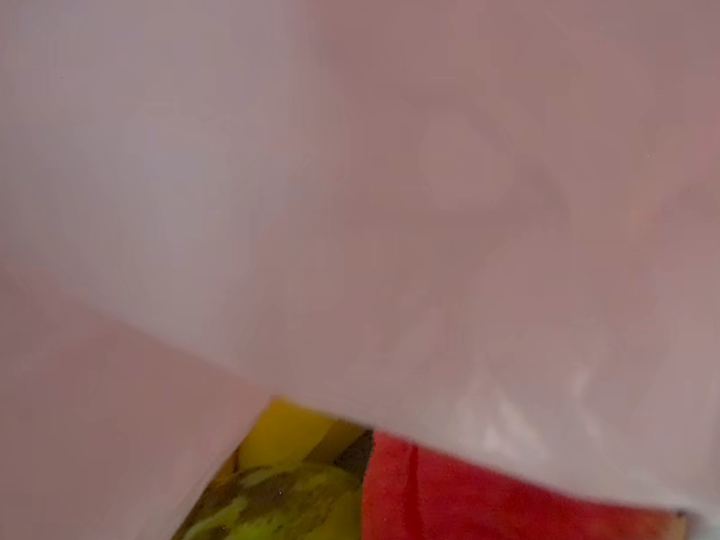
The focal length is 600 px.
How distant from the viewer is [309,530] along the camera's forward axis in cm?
13.6

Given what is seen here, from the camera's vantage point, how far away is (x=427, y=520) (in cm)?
10.6

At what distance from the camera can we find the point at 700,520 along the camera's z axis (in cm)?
12.7

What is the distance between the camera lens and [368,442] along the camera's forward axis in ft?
0.505
